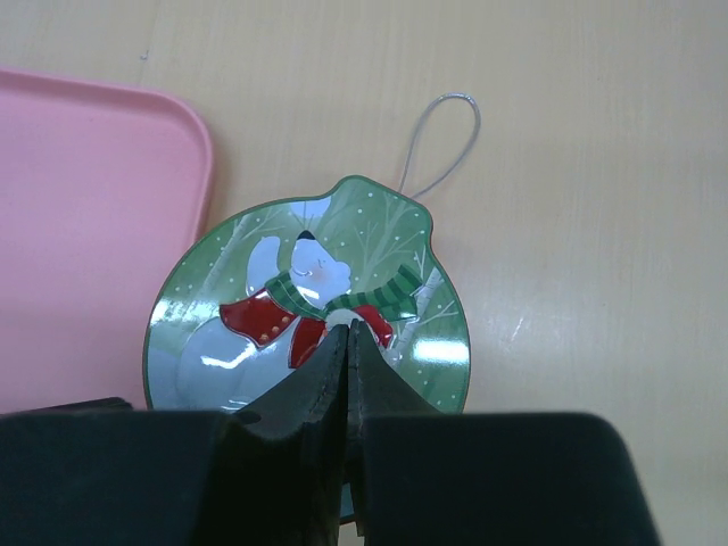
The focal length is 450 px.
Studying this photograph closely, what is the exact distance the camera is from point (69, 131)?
0.657ft

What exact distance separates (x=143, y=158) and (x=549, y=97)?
191 millimetres

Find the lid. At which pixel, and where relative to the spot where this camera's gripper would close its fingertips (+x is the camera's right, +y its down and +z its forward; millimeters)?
(216, 330), offset (-45, -1, 1)

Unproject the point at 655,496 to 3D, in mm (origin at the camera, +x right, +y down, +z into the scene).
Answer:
(120, 91, 184)

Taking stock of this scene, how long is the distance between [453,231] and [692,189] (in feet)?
0.38

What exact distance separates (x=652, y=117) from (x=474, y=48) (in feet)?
0.30

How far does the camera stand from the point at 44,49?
210mm

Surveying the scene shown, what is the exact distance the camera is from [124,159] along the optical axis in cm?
19.9

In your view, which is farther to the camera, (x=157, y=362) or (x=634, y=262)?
(x=634, y=262)

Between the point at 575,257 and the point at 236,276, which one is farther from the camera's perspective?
the point at 575,257

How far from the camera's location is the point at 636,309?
197 millimetres

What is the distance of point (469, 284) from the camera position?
0.20m

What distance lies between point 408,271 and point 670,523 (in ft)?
0.50

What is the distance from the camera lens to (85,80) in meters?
0.20

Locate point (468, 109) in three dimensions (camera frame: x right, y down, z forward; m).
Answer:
(0.048, -0.079, 0.212)

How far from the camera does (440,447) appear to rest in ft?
0.11

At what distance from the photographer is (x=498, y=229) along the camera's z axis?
7.95 inches

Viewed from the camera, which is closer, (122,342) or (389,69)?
(122,342)
